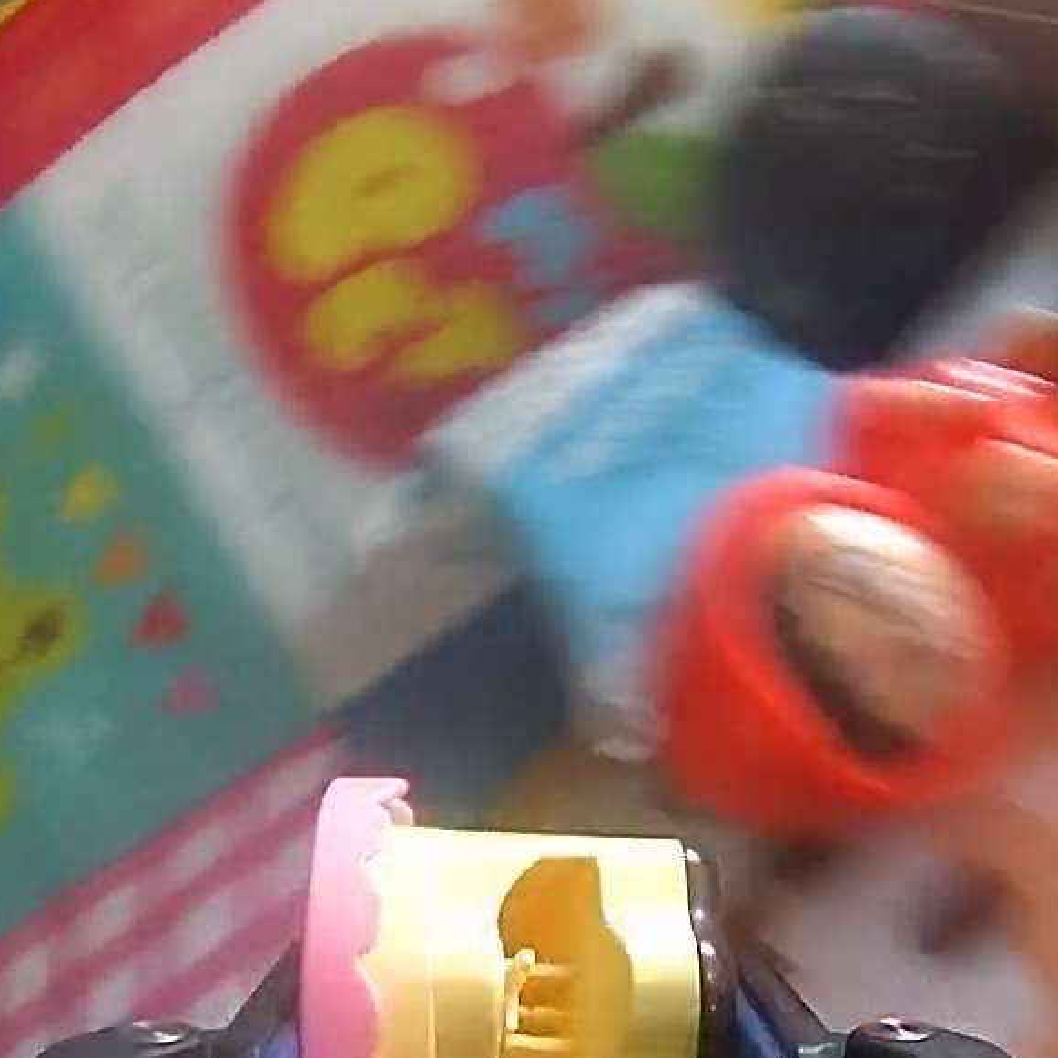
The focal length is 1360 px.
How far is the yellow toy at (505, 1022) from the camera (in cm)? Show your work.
True size ~ 3.6 cm
Opposite edges: (300, 1011), (701, 1034)
Apparent size = sqrt((701 - 300)**2 + (1034 - 1011)**2) = 402 px
Depth = focal length * true size / apparent size = 1360 * 3.6 / 402 = 12.2 cm
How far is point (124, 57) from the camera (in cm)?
37.6
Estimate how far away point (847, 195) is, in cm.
26.1
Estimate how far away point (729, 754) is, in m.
0.18
